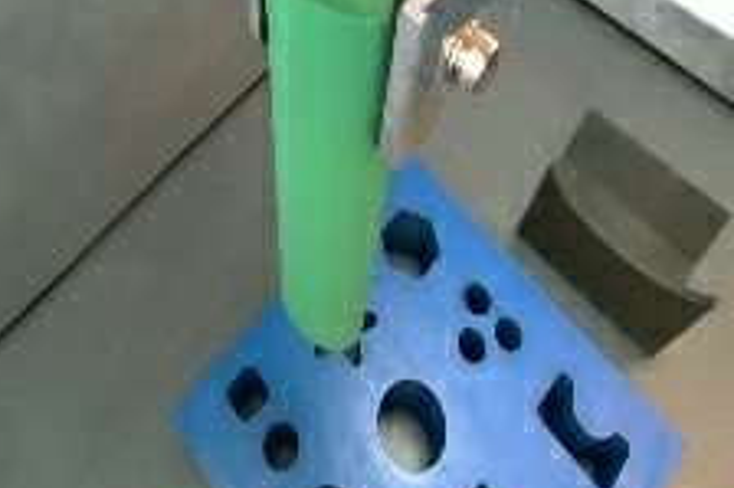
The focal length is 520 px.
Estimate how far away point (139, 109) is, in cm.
44.2
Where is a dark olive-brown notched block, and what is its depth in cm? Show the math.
Position in the image: (627, 227)
Edge pixels: (584, 293), (677, 175)
Apparent span = sqrt((677 - 584)^2 + (293 - 175)^2) = 150 px
True span: about 11.5 cm
Depth = focal length * true span / apparent span = 520 * 11.5 / 150 = 39.9 cm
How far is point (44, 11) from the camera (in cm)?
39.8
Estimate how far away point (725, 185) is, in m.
0.450
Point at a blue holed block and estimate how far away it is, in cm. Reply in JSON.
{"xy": [237, 397], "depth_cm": 35.2}
